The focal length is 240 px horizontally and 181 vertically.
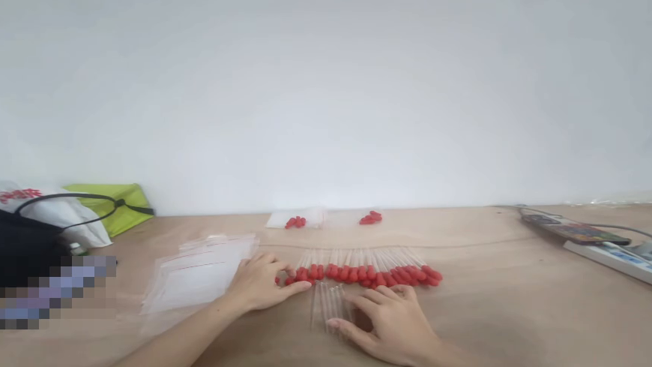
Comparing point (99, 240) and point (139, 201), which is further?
point (139, 201)

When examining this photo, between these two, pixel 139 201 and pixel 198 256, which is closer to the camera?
pixel 198 256

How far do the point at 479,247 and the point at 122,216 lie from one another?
2.794 ft

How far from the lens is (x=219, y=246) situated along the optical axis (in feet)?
1.560

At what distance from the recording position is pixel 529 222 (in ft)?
1.884

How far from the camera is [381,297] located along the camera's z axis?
271 millimetres

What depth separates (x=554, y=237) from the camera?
505mm

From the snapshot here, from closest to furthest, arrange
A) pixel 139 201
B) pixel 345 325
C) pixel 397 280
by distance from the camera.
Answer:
pixel 345 325
pixel 397 280
pixel 139 201

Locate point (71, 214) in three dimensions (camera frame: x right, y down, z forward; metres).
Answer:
(-0.540, 0.088, 0.469)

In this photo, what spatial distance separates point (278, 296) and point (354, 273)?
0.131 metres

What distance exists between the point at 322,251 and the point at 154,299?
0.294 metres

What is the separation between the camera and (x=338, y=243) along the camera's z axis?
0.485 metres

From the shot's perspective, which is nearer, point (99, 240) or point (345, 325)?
point (345, 325)

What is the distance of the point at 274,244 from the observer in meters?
0.487

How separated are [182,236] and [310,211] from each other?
323mm

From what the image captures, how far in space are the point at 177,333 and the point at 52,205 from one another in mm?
514

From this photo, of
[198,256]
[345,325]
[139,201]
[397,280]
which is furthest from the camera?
[139,201]

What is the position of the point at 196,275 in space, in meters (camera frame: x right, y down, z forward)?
(-0.226, 0.213, 0.379)

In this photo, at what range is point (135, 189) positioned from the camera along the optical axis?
629mm

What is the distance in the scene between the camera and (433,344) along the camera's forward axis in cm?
21.9

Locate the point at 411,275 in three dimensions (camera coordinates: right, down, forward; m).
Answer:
(0.128, 0.185, 0.338)

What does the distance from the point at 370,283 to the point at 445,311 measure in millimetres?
108

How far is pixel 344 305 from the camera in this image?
31.0 cm
